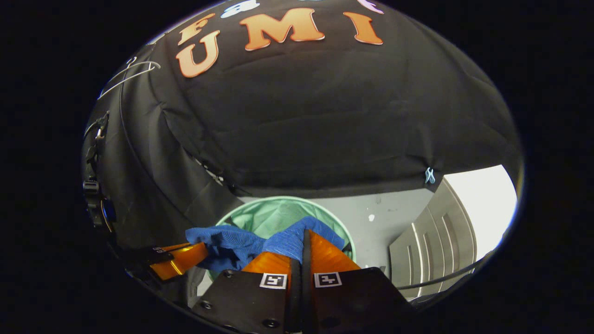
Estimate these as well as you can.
Camera distance of the point at (x=385, y=157), in millimeters?
Answer:
765 millimetres
Is the point at (x=395, y=246) more in the foreground than the point at (x=391, y=152)?
Answer:
yes
What's the distance from my viewpoint to the point at (x=181, y=224), in millimeters?
Answer:
566 millimetres
Please tell me the depth of the point at (x=354, y=206) as seen from the camera. (Unit: millimeters)
Answer:
869 millimetres
What's the depth to the point at (x=185, y=118), in millimeters?
Answer:
664 millimetres
